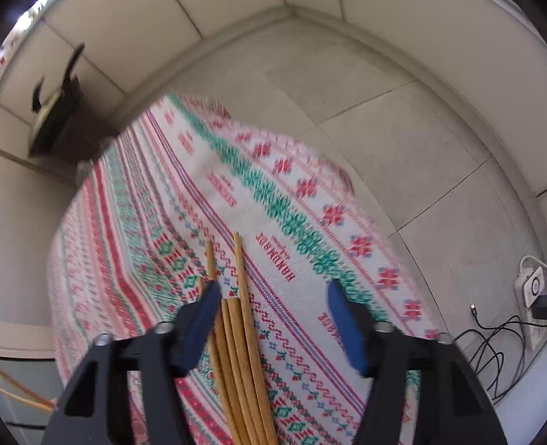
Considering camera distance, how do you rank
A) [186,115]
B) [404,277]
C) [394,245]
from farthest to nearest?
[394,245]
[186,115]
[404,277]

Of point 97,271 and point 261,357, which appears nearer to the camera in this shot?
point 261,357

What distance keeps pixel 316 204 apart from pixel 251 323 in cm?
9.6

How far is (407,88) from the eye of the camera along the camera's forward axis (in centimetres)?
44.7

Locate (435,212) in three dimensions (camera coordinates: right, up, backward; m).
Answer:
(0.325, 0.022, -0.357)

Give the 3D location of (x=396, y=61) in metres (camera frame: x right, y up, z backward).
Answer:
(0.380, 0.504, -0.469)

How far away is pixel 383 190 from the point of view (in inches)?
15.82

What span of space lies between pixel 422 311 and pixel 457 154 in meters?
0.47

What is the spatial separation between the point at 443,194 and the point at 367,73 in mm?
407

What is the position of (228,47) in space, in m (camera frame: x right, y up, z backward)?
(-0.196, 0.765, -0.725)

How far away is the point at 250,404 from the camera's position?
0.397 feet

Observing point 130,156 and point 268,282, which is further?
point 130,156

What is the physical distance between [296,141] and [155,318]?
8.00 inches

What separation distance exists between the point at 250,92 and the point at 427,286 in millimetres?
678

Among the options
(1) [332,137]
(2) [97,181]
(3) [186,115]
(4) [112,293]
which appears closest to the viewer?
(4) [112,293]

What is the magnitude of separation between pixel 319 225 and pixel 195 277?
105 millimetres

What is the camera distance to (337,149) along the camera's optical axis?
17.87 inches

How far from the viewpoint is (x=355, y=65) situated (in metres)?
0.51

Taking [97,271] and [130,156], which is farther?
[130,156]

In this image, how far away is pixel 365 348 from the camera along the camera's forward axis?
6.4 cm

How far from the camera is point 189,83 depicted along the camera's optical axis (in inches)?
27.83

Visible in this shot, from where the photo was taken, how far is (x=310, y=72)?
546 mm

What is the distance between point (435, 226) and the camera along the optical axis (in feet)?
1.15
